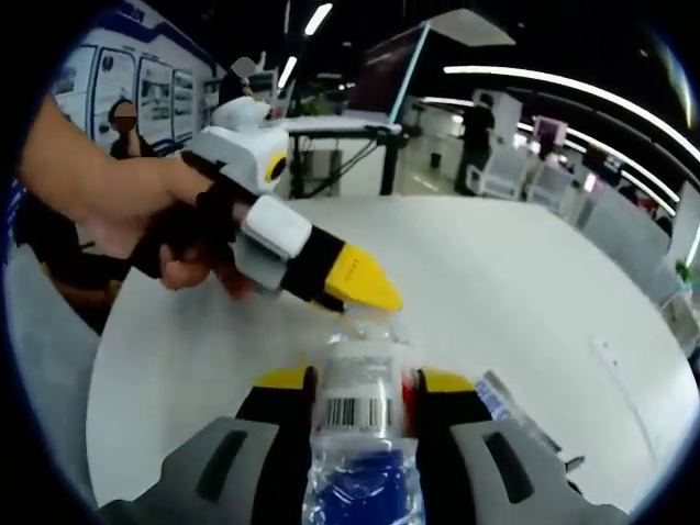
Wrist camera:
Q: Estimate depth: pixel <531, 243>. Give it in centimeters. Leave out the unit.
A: 37.0
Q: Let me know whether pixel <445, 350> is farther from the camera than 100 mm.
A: yep
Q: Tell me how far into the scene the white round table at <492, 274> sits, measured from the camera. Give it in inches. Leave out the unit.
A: 10.8
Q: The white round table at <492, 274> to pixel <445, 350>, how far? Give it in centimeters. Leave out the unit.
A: 15.9
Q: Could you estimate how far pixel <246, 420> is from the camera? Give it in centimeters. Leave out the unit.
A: 6.0
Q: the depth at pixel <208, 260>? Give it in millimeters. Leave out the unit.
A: 137
